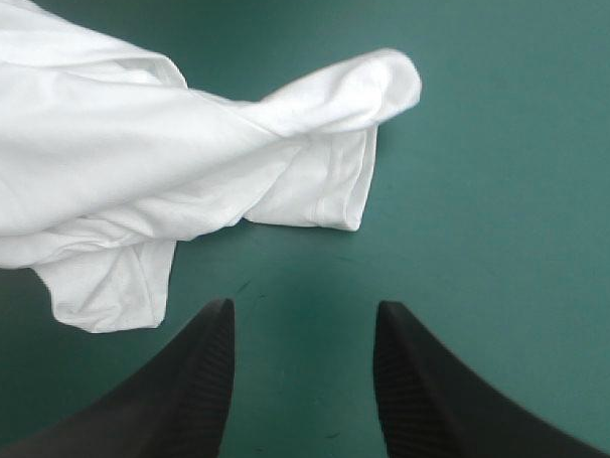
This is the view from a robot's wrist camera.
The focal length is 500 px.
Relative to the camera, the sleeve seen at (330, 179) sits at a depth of 12 in.
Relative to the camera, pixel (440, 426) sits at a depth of 3 in.
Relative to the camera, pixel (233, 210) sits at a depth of 12 in.
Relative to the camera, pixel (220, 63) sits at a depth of 13 in.
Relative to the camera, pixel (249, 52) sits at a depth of 13 in.
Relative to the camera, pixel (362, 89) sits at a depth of 11 in.
